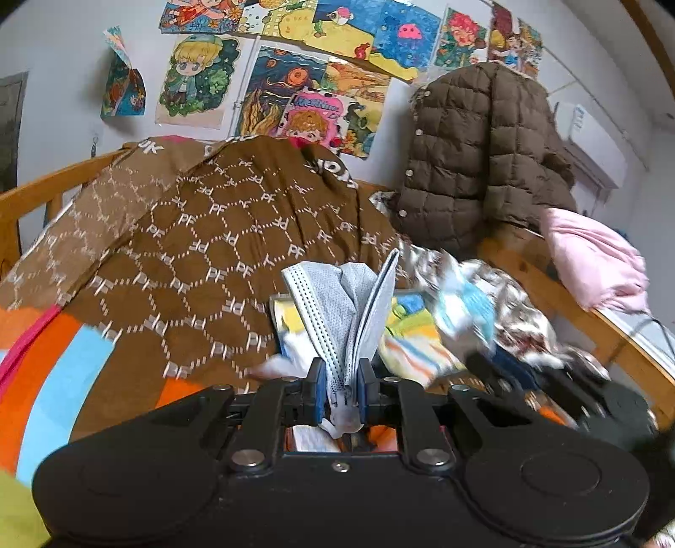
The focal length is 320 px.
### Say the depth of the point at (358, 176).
Around 117.3 centimetres.

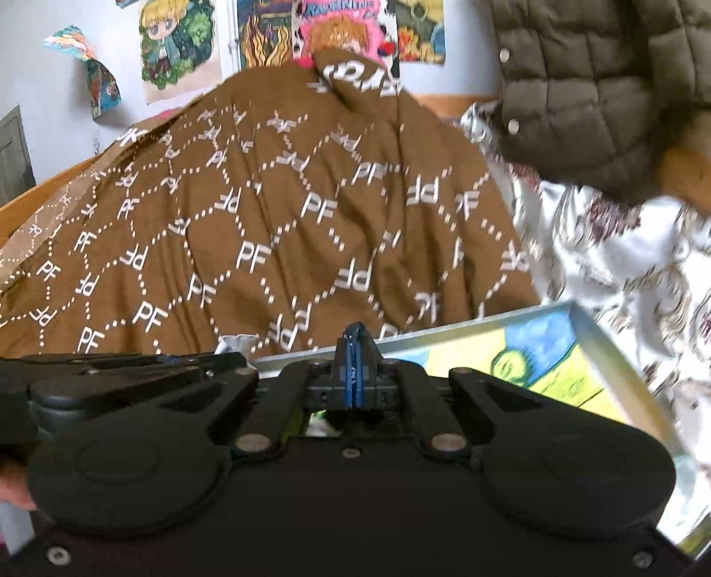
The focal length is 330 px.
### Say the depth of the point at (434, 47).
Around 64.3 centimetres.

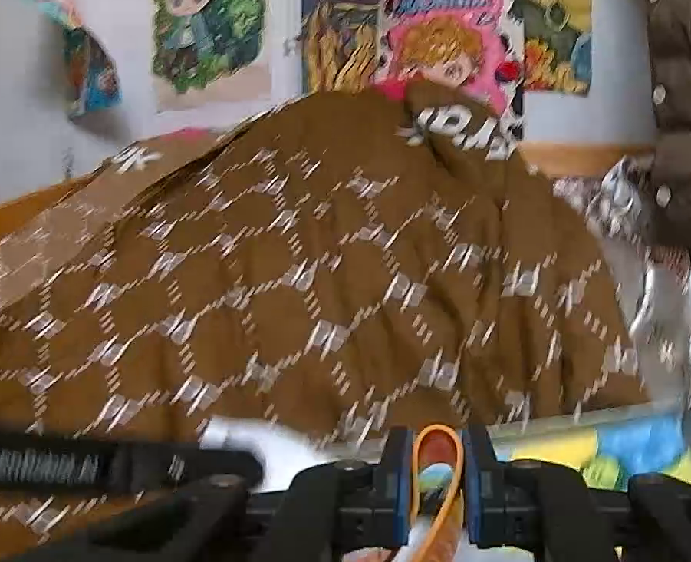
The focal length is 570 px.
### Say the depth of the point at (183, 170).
Around 72.0 centimetres.

